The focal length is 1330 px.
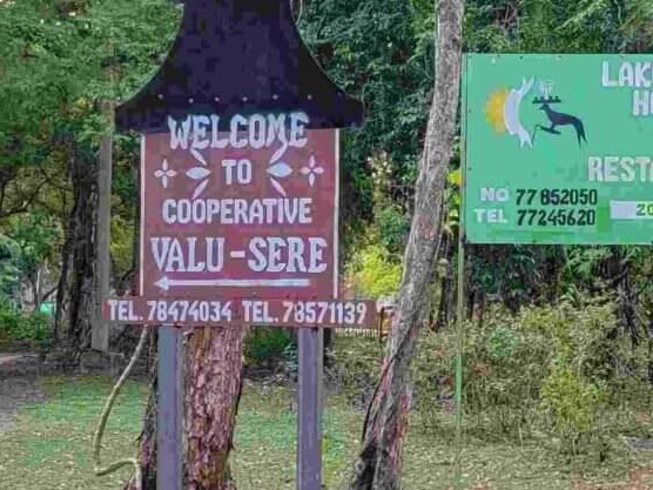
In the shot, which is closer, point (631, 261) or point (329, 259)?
point (329, 259)

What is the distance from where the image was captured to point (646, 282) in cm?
2077

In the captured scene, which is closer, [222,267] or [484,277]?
[222,267]

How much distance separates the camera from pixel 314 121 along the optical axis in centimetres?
626

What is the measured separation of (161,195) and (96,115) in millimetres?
17463

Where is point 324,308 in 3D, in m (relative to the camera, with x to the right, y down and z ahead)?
(-0.01, 0.29, 6.11)

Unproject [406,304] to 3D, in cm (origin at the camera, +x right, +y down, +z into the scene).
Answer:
(50, 37, 823)

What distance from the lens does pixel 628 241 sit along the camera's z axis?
5752mm

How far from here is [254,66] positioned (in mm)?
6359

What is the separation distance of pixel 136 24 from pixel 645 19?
839 centimetres

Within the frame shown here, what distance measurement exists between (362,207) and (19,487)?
45.4 feet

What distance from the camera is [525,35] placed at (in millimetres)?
19866

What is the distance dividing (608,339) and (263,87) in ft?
41.3

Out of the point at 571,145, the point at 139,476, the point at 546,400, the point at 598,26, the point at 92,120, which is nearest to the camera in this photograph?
the point at 571,145

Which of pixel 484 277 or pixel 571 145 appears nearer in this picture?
pixel 571 145

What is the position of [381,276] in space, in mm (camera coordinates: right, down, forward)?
(857, 498, 20884)

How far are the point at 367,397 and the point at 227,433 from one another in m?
11.1

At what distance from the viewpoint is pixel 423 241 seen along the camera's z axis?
824 cm

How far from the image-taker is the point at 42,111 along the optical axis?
25.7 metres

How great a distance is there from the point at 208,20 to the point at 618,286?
1502 cm

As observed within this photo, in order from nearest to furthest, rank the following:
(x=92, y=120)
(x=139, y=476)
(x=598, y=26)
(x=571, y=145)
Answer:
(x=571, y=145) < (x=139, y=476) < (x=598, y=26) < (x=92, y=120)

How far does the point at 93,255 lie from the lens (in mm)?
27892

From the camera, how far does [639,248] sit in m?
19.6
